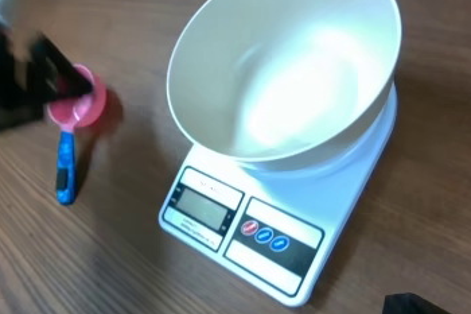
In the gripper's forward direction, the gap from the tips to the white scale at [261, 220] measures 22.2 cm.
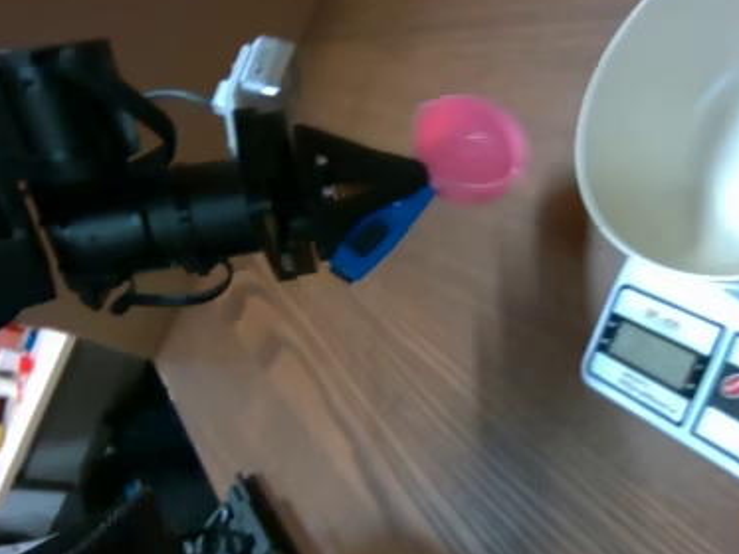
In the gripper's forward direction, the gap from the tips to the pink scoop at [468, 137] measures 32.5 cm.
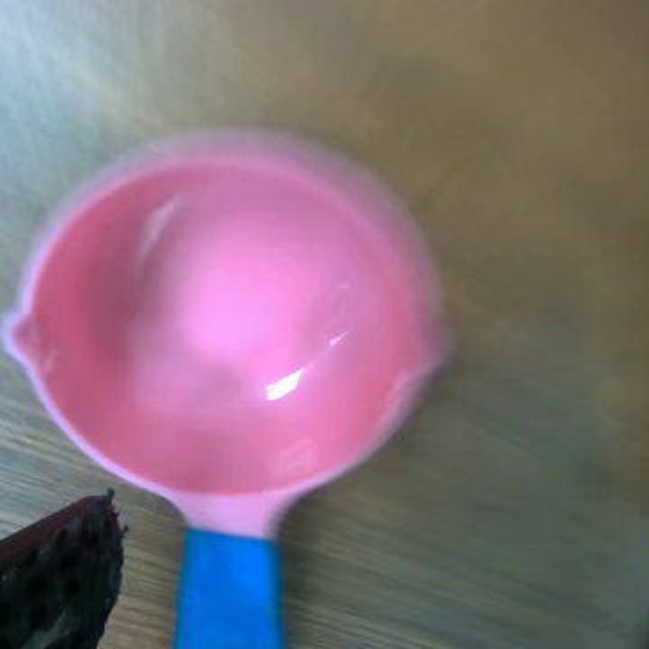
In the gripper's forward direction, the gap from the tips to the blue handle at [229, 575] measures 1.7 cm.
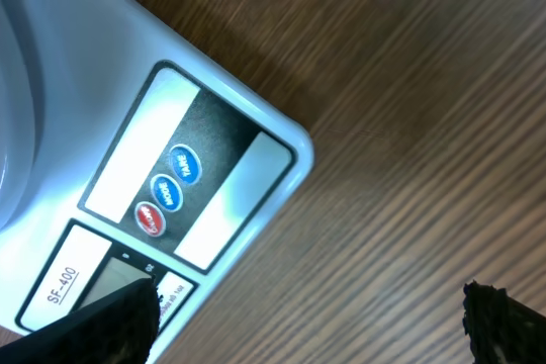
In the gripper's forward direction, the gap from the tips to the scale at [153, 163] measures 3.8 cm.
